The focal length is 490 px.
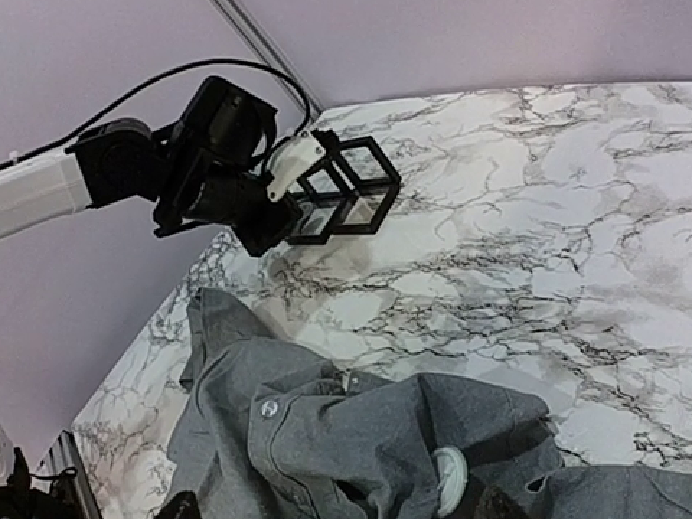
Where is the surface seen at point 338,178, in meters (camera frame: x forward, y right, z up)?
(0.588, -0.009, 0.098)

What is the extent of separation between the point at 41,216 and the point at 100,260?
0.381m

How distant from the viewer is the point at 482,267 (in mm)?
411

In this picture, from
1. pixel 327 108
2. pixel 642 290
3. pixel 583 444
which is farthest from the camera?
pixel 327 108

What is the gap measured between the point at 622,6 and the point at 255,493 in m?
0.537

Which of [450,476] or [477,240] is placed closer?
[450,476]

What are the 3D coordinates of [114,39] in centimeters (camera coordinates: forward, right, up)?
(65.7, -35.9, 34.4)

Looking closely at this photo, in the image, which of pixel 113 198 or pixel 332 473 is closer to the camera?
pixel 332 473

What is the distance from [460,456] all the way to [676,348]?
15.8cm

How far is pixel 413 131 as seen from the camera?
2.080 feet

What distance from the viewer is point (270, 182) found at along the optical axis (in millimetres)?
484

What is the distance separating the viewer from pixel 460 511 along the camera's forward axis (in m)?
0.240

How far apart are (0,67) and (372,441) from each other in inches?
27.70

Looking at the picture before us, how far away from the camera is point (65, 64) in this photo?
616 millimetres

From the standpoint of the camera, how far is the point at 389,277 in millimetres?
472

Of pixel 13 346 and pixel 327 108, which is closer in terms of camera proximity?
pixel 13 346

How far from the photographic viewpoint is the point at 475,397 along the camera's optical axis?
278mm

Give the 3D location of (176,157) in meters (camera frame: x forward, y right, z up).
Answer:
(0.390, -0.142, 0.085)

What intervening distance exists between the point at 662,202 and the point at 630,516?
0.791 feet

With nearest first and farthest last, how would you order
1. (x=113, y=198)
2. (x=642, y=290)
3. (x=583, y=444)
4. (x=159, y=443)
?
(x=583, y=444), (x=642, y=290), (x=113, y=198), (x=159, y=443)

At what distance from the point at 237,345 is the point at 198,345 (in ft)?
0.314

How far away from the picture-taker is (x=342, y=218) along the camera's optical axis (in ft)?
1.909

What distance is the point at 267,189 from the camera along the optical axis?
0.482m
